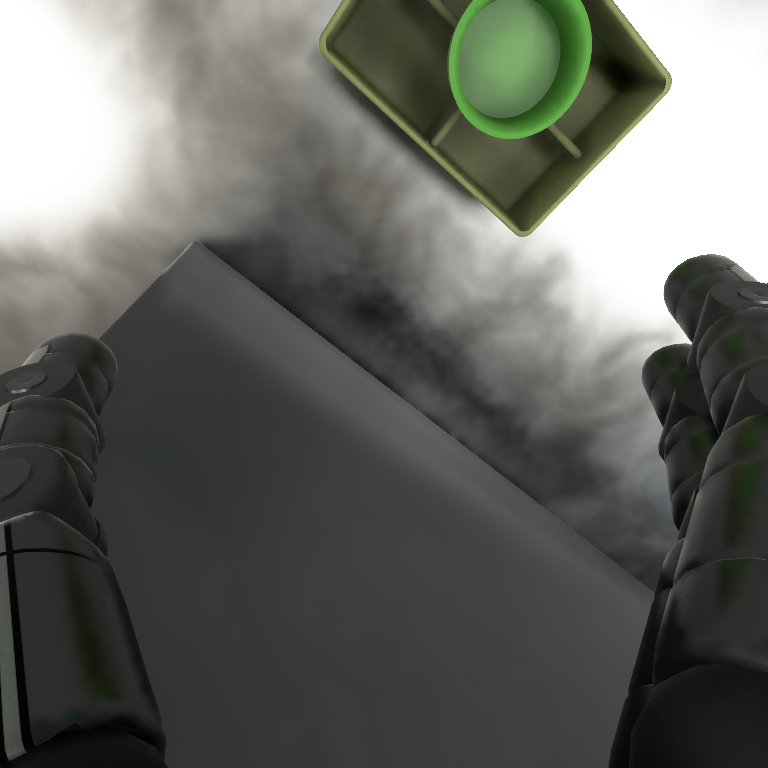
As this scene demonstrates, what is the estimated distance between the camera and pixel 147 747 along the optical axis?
2.07 inches

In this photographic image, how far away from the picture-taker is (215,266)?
0.298 m

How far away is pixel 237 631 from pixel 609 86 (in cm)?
29.5

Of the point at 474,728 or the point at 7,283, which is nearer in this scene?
the point at 474,728

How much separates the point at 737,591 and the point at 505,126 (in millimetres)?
207

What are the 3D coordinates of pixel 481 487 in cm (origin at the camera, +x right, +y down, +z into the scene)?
(6.8, 7.2, 36.2)

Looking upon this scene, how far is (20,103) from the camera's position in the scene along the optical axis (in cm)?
26.4

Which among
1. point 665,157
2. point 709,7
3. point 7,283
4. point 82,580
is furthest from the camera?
point 7,283

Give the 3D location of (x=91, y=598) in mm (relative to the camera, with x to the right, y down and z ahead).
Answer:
(-36, 26, 63)

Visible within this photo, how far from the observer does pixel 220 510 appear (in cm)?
18.5

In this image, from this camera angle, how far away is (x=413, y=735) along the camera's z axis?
180 mm

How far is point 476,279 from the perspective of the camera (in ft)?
1.046

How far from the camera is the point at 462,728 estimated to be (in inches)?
7.84

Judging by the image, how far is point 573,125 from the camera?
0.270 meters

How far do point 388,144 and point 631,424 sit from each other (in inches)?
10.30

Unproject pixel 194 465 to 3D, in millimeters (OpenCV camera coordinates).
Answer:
(-70, 30, 190)

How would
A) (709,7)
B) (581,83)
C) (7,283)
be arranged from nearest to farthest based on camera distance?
(581,83)
(709,7)
(7,283)

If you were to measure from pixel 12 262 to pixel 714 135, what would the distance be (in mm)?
405

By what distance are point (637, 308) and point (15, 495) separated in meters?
0.341

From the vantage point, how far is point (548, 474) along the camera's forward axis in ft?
1.336

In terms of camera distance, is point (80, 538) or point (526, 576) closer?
point (80, 538)

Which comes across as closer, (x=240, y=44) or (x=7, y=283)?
(x=240, y=44)

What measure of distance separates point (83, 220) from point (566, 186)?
26.5cm
